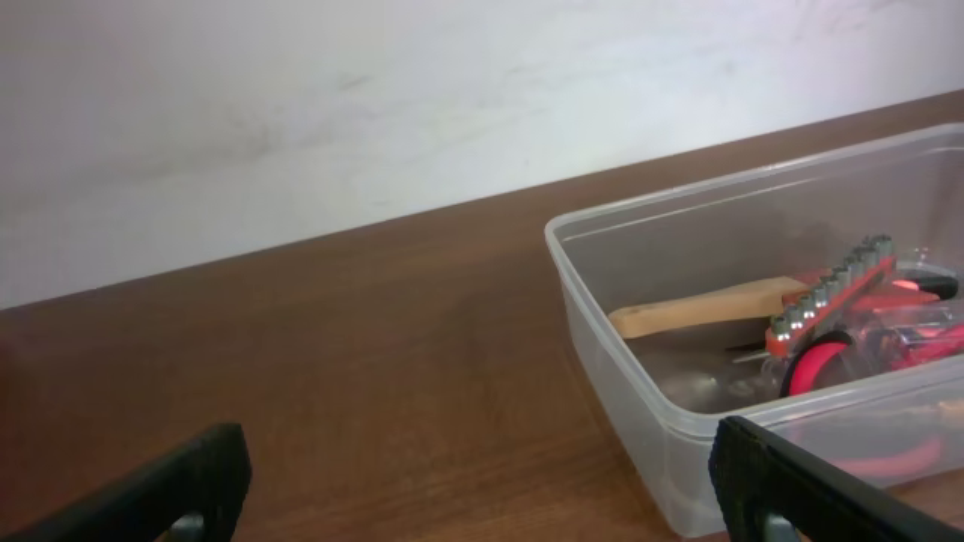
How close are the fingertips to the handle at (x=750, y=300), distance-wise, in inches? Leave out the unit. 11.7
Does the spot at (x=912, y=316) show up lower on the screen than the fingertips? no
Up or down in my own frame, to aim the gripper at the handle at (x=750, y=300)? down
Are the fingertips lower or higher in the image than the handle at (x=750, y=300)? lower
